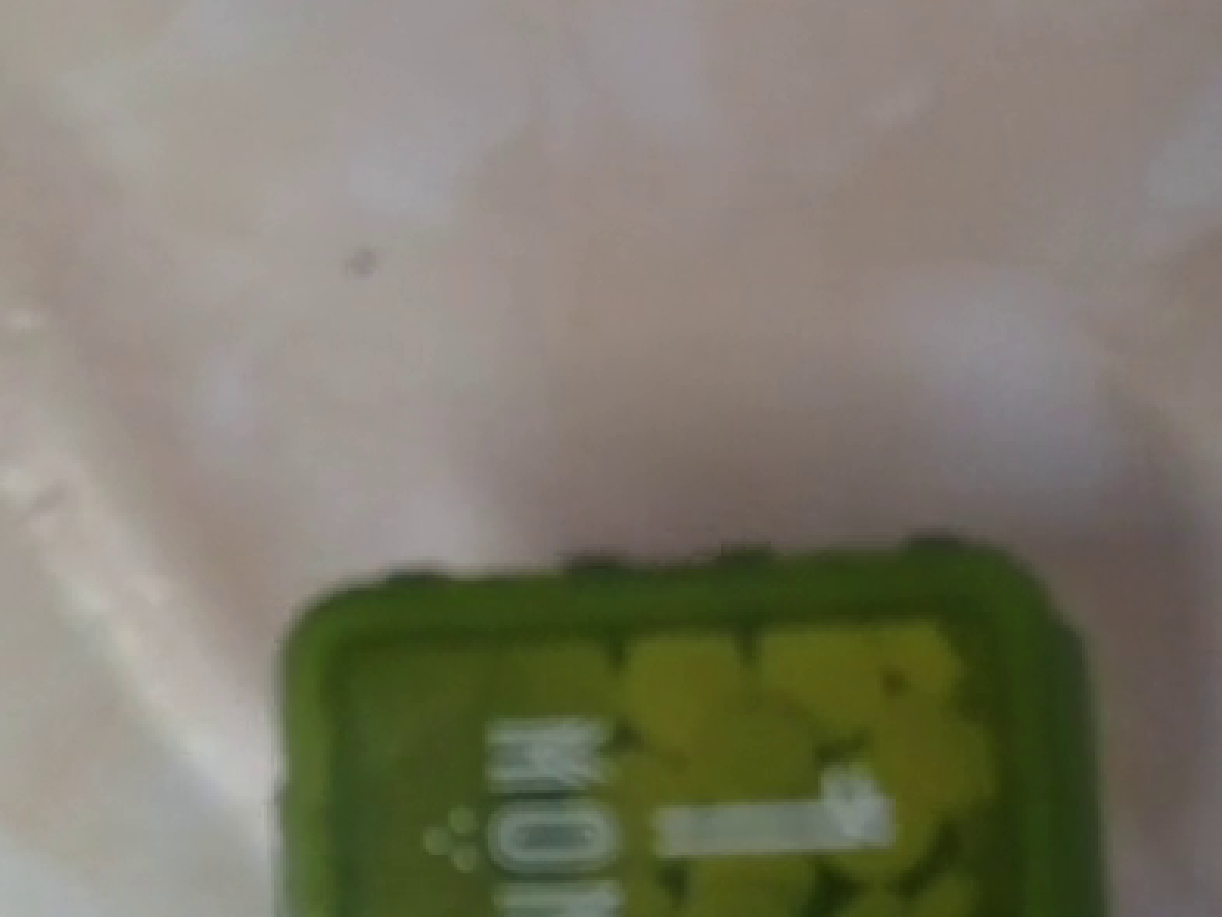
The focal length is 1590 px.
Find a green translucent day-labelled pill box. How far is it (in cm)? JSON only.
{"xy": [729, 831], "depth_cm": 7.6}
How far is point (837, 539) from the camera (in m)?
0.104
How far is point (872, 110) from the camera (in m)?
0.110
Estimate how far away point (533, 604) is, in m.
0.080
